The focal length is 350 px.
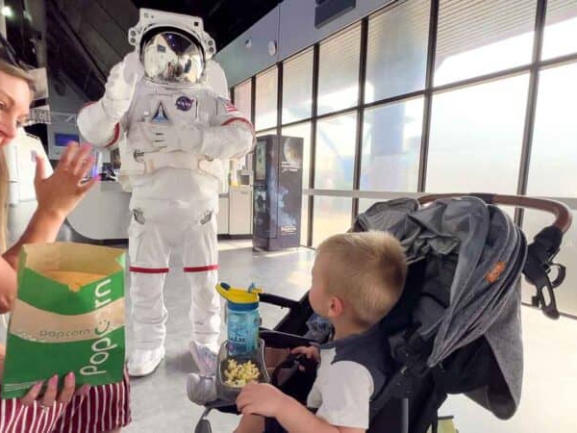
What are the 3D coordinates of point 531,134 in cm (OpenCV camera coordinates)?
(195, -67, 309)

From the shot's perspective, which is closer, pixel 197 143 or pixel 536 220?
pixel 197 143

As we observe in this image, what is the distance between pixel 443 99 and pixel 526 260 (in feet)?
11.4

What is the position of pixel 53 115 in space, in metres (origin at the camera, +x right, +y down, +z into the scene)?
(-8.92, -3.81, 12.49)

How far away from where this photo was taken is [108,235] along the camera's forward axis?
458cm

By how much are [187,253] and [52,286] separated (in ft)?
3.99

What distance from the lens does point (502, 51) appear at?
3.33 metres

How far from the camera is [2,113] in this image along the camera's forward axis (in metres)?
0.65

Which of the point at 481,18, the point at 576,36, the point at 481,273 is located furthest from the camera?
the point at 481,18

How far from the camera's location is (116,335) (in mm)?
568

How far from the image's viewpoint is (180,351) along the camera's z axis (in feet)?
6.10

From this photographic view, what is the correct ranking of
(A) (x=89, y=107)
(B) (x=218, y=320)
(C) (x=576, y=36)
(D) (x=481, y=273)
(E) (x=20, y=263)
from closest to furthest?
(E) (x=20, y=263)
(D) (x=481, y=273)
(A) (x=89, y=107)
(B) (x=218, y=320)
(C) (x=576, y=36)

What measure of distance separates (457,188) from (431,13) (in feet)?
6.02

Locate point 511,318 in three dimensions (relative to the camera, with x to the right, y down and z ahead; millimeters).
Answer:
(495, 230, 850)

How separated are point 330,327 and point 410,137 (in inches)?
143

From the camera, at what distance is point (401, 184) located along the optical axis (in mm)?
4496

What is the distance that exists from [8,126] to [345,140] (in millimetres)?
4777

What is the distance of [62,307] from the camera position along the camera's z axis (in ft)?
1.65

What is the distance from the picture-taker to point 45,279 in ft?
1.60

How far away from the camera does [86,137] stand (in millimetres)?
1492

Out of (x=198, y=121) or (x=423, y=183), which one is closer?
(x=198, y=121)

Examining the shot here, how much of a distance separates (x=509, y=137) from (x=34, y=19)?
6417 millimetres
